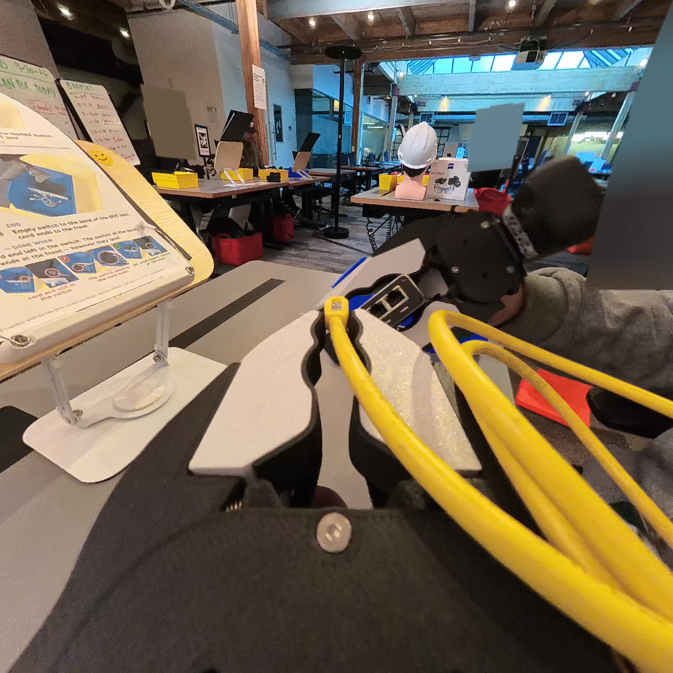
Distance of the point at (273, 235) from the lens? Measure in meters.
I'd estimate 3.578 meters.

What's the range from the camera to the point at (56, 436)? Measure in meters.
0.361 meters or so.

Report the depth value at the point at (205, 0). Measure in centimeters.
473.2 centimeters or so.

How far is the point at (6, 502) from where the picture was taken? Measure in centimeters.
Looks like 29.7 centimeters.

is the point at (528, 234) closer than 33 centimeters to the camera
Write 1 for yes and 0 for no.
1

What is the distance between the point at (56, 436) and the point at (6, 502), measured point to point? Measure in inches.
Looks like 3.1 inches.

